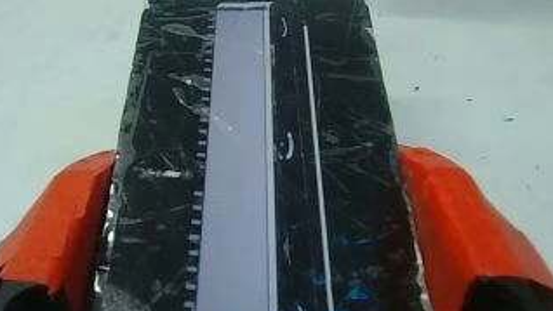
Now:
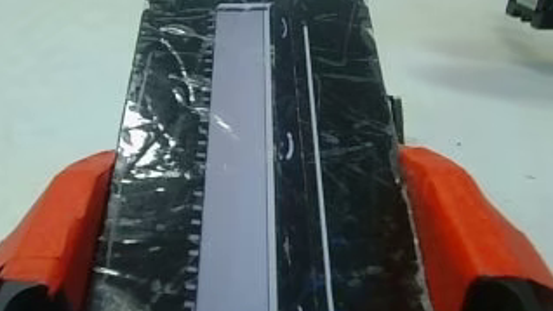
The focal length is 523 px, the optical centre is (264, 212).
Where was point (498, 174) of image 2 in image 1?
[474, 121]
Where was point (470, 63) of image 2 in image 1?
out of view
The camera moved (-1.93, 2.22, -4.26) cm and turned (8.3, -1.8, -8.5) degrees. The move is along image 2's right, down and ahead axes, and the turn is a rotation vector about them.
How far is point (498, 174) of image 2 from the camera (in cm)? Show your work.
Match in image 1: (474, 121)
Lens distortion: small
With the camera's turn undone = (474, 121) rotated by (-8.3, 1.8, 8.5) degrees = (497, 230)
Parallax in y = 230 - 174 = 56 px
Pixels from centre = 230 - 212 = 18 px
Depth = (focal length × move down - pixels from centre × move ahead) / parallax = (523 × 2.22 - 18 × (-4.26)) / 56 = (1161.06 - (-76.68)) / 56 = 1237.74 / 56 = 22.1 cm
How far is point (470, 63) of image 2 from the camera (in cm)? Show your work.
Match in image 1: out of view, so can't triangulate
Estimated depth ≈ 29.6 cm
